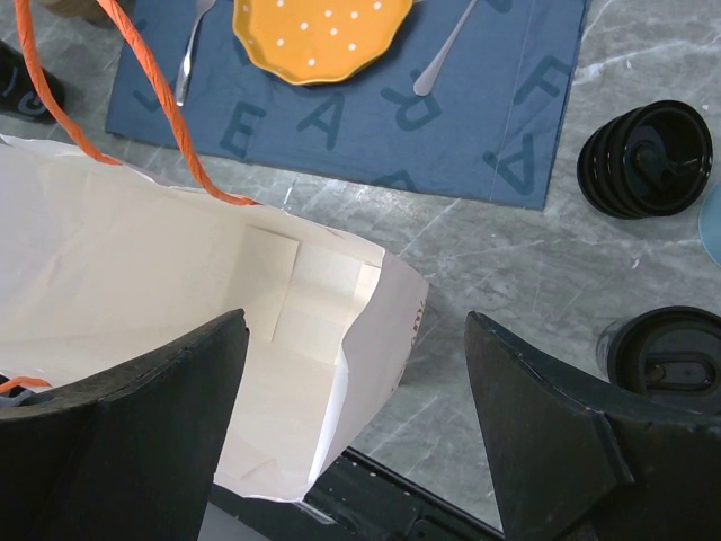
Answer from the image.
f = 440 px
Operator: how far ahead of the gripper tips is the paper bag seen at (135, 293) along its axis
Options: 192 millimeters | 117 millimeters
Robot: 117 millimeters
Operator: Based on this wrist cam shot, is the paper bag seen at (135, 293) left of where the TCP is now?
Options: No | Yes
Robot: Yes
